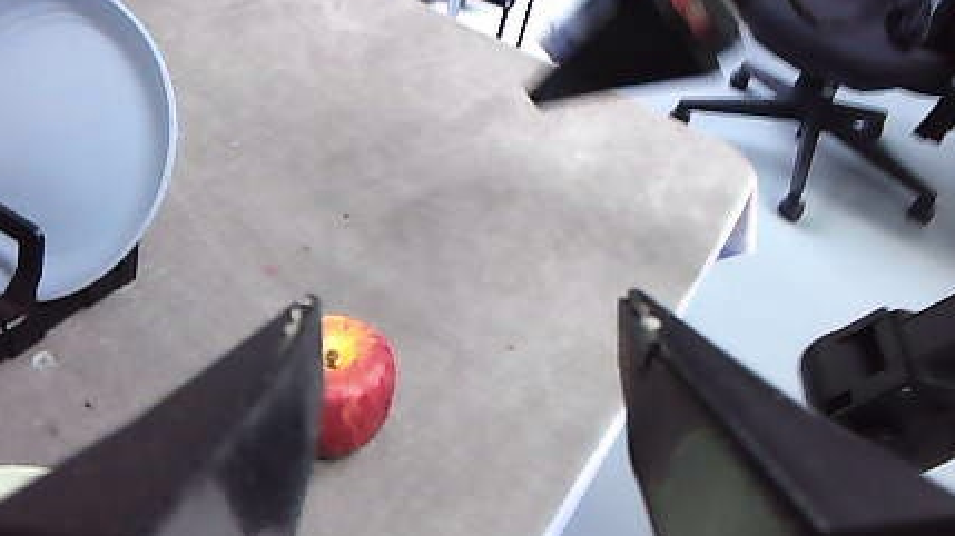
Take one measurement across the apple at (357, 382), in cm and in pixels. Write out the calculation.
Actual size ≈ 7.1 cm
Edges: (356, 448), (359, 321)
Apparent size = √((359 − 356)² + (448 − 321)²) = 127 px
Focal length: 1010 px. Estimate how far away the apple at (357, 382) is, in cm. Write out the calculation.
Distance from the camera = focal length × actual size / apparent size = 1010 × 7.1 / 127 = 56.5 cm
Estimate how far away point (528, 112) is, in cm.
96.5
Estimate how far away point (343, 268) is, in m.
0.725
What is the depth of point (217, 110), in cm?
85.4
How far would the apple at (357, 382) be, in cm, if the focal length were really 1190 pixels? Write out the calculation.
Distance from the camera = focal length × actual size / apparent size = 1190 × 7.1 / 127 = 66.5 cm
